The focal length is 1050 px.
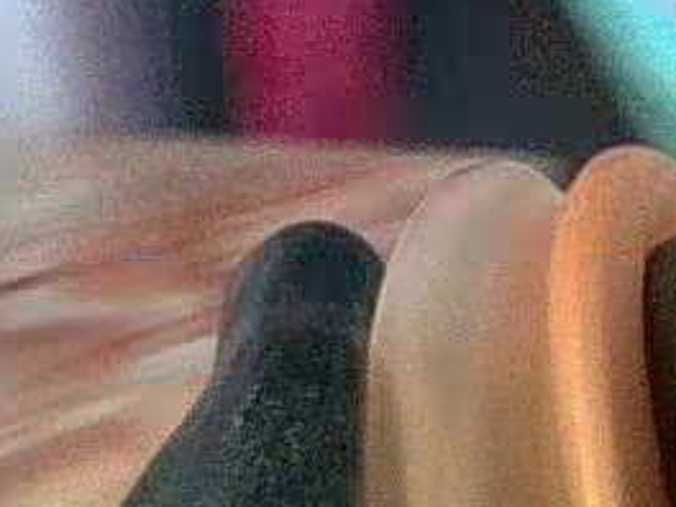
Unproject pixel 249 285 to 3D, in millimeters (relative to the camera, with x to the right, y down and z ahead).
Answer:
(-8, 3, 92)

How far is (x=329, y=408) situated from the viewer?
0.072 m

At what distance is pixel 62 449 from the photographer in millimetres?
323

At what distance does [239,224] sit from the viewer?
438 millimetres

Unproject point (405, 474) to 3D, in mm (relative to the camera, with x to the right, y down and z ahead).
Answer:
(5, 16, 75)

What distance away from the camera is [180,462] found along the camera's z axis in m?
0.069

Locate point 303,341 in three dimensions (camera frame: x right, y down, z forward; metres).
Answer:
(-0.002, 0.007, 0.079)

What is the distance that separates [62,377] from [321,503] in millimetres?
306

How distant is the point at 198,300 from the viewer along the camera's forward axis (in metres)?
0.387

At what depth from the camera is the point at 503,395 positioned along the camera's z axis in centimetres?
8.0

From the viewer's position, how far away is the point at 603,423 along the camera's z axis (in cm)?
7.4

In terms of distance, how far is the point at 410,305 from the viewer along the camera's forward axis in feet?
0.290

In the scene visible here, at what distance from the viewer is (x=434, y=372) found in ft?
0.266

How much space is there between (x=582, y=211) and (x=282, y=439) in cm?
3.9
